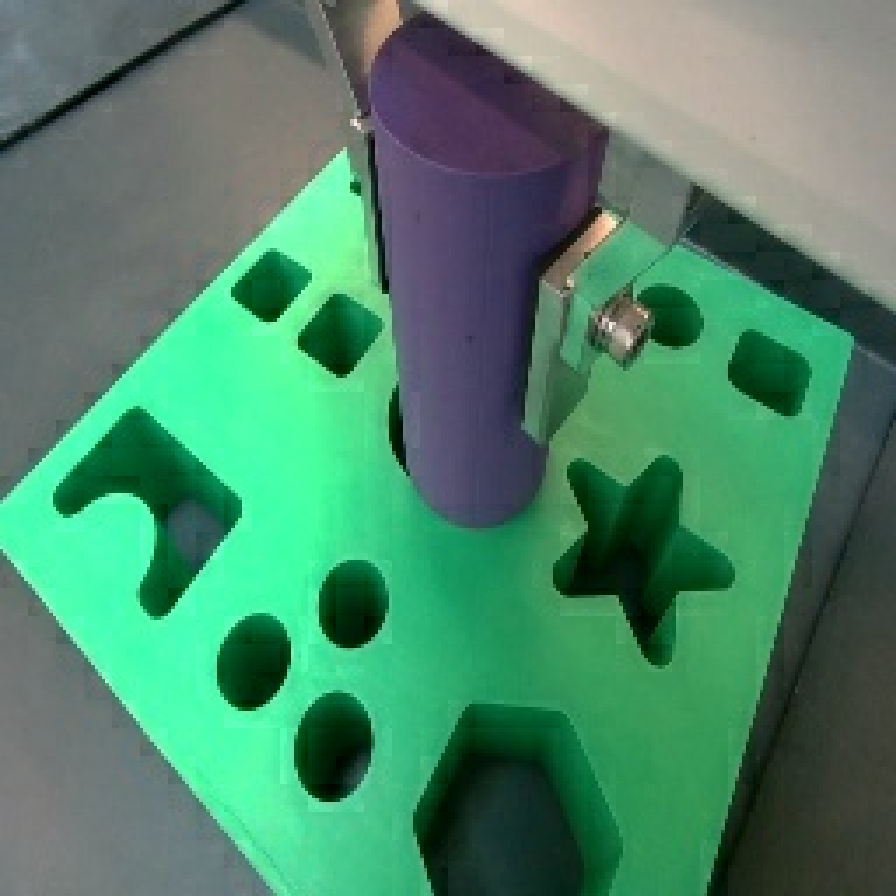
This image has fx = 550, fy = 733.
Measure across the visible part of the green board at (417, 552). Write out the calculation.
Real size ≈ 24.6 cm
Edge pixels: (52, 455), (769, 647)
Size in pixels = √((769 − 52)² + (647 − 455)²) = 742 px
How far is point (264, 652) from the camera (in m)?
0.18
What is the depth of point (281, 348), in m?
0.22
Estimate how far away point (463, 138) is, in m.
0.10
